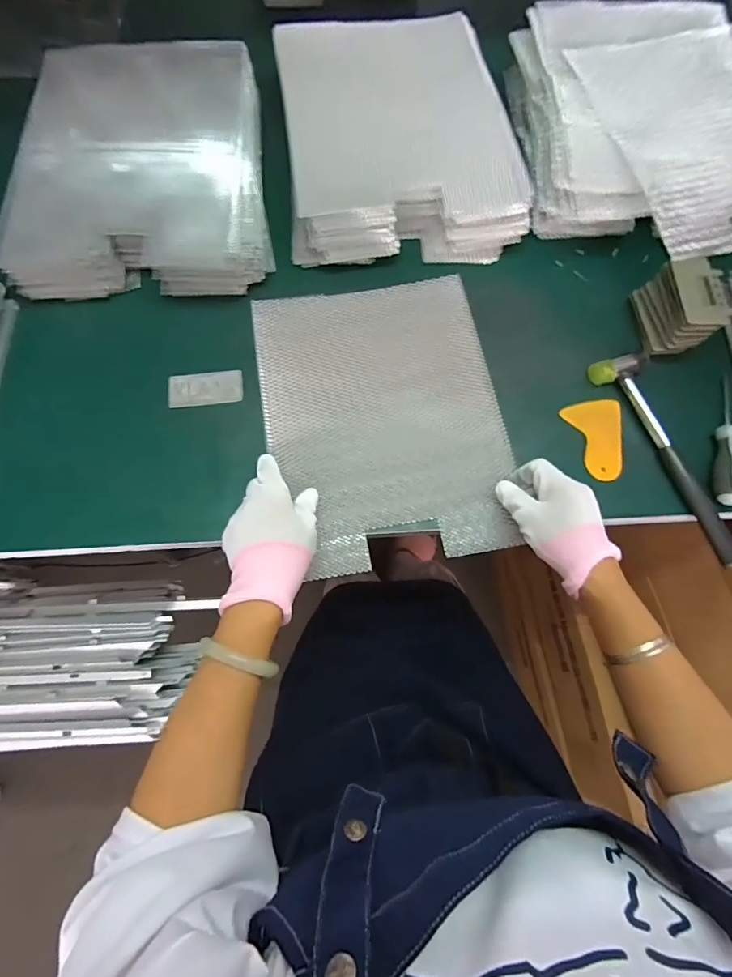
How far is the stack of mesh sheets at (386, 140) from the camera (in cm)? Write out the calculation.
Edge pixels: (287, 138), (516, 140)
Real span ≈ 29.5 cm
Span in pixels = √((516 - 287)² + (140 - 138)²) = 229 px
Focal length ≈ 450 px
Depth = focal length · real span / span in pixels = 450 · 29.5 / 229 = 58.0 cm
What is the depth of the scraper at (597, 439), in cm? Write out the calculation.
Edge pixels: (598, 399), (598, 481)
Real span ≈ 9.0 cm
Span in pixels = 481 - 399 = 82 px
Depth = focal length · real span / span in pixels = 450 · 9.0 / 82 = 49.4 cm
